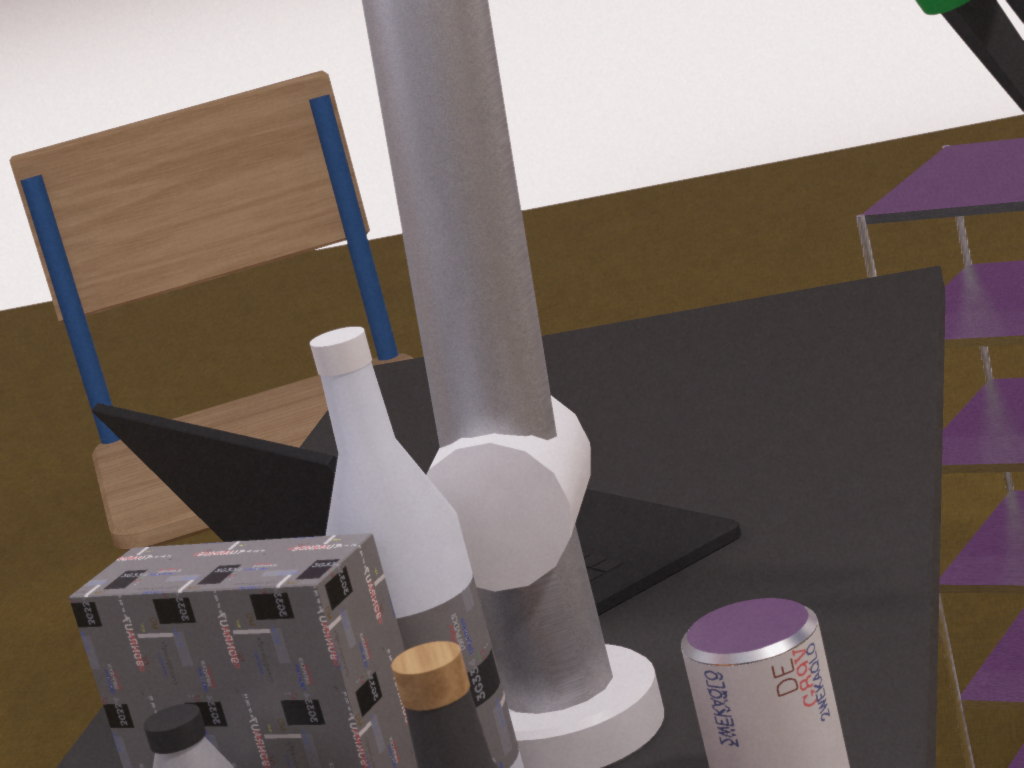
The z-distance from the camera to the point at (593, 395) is 6.6 ft.
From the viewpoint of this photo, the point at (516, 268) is 4.2 ft away.
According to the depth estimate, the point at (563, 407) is 4.5 ft from the camera.
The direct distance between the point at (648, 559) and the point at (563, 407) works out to 0.9 ft.
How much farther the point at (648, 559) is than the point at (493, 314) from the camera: 1.1 ft.
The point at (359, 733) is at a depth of 3.9 ft.
